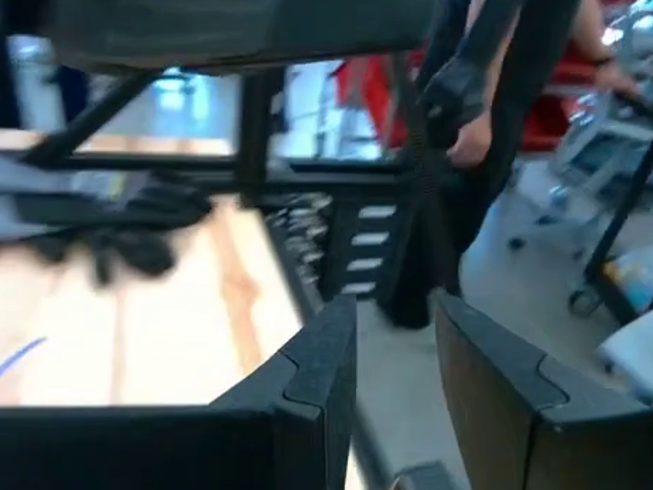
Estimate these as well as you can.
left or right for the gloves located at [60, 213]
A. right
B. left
B. left
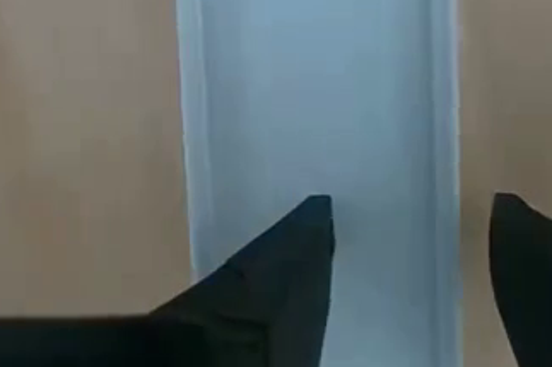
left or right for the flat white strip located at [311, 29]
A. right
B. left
B. left
